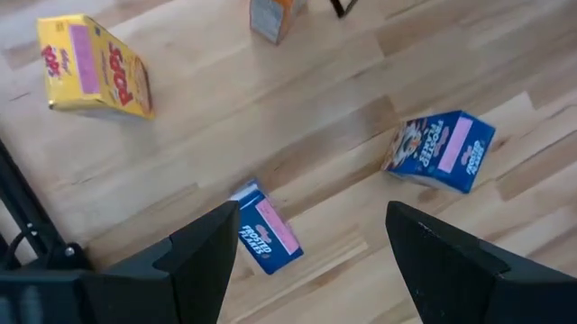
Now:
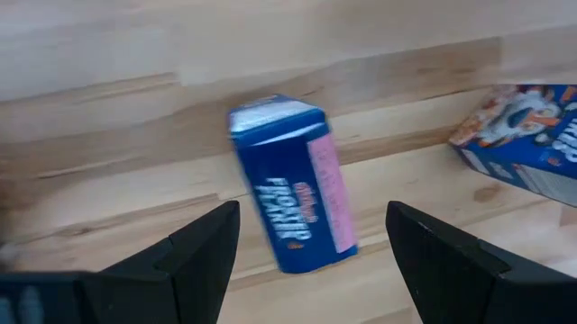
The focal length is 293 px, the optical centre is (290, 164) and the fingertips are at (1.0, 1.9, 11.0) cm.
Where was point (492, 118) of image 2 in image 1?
[397, 147]
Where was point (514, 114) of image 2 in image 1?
[405, 142]
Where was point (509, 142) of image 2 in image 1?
[404, 162]
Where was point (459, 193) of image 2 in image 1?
[406, 200]
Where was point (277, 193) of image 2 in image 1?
[248, 233]
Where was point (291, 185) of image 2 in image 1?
[254, 227]
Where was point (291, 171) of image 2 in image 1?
[253, 220]
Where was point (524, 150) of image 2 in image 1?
[410, 165]
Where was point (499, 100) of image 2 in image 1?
[400, 134]
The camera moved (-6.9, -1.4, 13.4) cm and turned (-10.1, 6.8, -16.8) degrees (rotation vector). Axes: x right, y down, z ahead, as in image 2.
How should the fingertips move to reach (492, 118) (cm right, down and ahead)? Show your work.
Same point in image 1: (397, 147)
Lens distortion: small
Corrected for the turn = (397, 147) rotated by (10.1, -6.8, 16.8) degrees = (369, 123)
Parallax in x = 369 − 492 = -123 px
Pixels from centre = 369 − 290 = 79 px
Depth = (focal length × move right − pixels from centre × move ahead) ÷ parallax = (293 × (-6.9) − 79 × 13.4) ÷ (-123) = (-2021.7 − 1058.6) ÷ (-123) = -3080.3 ÷ (-123) = 25.0 cm
Right of the camera ≈ 17.5 cm
Down from the camera ≈ -4.0 cm
From the fingertips = (right, down, depth) − fingertips = (17.5, -4.0, 25.0) − (1.0, 1.9, 11.0) = (16.5, -5.9, 14.0) cm
Between the fingers? no
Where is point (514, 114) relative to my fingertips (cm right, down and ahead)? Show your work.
Same point in image 1: (405, 142)
Lens distortion: small
Corrected for the turn = (405, 142) rotated by (10.1, -6.8, 16.8) degrees = (377, 120)
Parallax in x = 377 − 514 = -137 px
Pixels from centre = 377 − 290 = 87 px
Depth = (focal length × move right − pixels from centre × move ahead) ÷ parallax = (293 × (-6.9) − 87 × 13.4) ÷ (-137) = (-2021.7 − 1165.8) ÷ (-137) = -3187.5 ÷ (-137) = 23.3 cm
Right of the camera ≈ 18.1 cm
Down from the camera ≈ -4.0 cm
From the fingertips = (right, down, depth) − fingertips = (18.1, -4.0, 23.3) − (1.0, 1.9, 11.0) = (17.1, -5.9, 12.3) cm
Between the fingers? no
